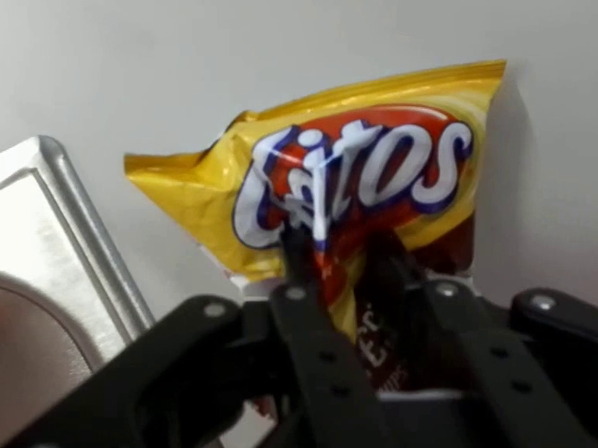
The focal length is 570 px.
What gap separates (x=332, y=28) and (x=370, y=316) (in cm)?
9.5

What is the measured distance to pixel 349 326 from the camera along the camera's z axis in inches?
6.25

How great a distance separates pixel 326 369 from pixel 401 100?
0.09 metres

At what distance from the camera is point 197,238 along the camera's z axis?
6.36 inches

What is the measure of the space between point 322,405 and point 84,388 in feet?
0.13

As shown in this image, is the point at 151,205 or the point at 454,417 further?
the point at 151,205

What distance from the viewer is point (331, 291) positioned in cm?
15.5

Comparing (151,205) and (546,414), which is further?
(151,205)

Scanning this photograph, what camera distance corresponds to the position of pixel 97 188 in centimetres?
20.6

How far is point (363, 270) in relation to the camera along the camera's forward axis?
0.548ft

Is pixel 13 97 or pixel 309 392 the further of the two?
pixel 13 97

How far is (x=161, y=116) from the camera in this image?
0.20m

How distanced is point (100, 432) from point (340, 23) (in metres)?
0.15

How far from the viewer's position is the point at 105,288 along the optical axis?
212 millimetres

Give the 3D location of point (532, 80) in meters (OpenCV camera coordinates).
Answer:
(0.075, -0.047, 0.195)

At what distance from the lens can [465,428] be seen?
9.3cm

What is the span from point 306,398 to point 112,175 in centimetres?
14.2

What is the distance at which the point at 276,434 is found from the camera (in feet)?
0.30

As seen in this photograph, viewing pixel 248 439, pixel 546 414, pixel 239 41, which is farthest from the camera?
pixel 248 439

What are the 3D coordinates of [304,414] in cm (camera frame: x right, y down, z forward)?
(0.1, 2.9, 8.8)

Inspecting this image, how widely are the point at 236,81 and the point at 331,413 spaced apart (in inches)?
5.40

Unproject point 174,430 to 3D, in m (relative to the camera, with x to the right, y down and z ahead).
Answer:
(-0.023, 0.038, 0.105)

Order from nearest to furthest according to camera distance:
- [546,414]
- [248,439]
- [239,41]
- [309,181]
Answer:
[546,414]
[309,181]
[239,41]
[248,439]
